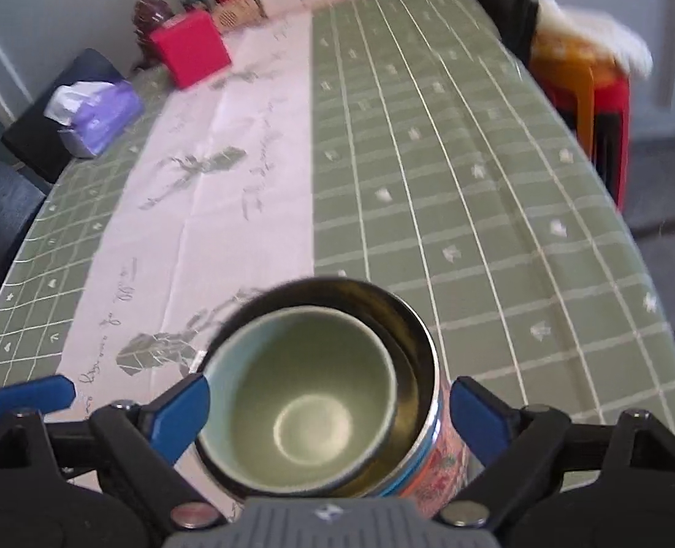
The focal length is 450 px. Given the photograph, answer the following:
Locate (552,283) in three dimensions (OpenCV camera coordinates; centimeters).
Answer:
(17.3, 0.8, 34.3)

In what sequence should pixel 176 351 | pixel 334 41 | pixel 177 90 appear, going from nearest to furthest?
pixel 176 351
pixel 334 41
pixel 177 90

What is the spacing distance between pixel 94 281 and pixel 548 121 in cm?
57.8

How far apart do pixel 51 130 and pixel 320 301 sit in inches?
34.59

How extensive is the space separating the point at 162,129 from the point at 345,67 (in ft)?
1.087

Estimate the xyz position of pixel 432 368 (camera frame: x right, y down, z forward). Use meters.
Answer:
(0.043, 0.043, 0.203)

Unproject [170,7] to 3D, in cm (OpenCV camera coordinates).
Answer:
(-44.1, -71.1, 101.7)

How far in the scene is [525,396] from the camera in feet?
0.966

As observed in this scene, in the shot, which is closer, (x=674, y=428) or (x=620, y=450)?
(x=620, y=450)

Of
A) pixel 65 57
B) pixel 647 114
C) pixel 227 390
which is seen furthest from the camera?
pixel 647 114

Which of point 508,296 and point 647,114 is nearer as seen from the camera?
point 508,296

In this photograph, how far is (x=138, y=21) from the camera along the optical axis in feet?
3.100

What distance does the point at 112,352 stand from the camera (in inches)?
16.87

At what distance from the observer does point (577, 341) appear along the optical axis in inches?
12.01

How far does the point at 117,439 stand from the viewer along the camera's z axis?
0.245 ft

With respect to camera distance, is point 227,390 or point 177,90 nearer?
point 227,390

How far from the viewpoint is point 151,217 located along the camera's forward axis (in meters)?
0.563

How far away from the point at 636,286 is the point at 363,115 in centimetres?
39.5

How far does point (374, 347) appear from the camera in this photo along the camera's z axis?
0.720 feet

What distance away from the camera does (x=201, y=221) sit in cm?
52.3

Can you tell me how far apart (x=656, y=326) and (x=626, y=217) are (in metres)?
1.197

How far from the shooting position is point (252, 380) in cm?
23.4

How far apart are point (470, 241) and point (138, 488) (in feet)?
1.215
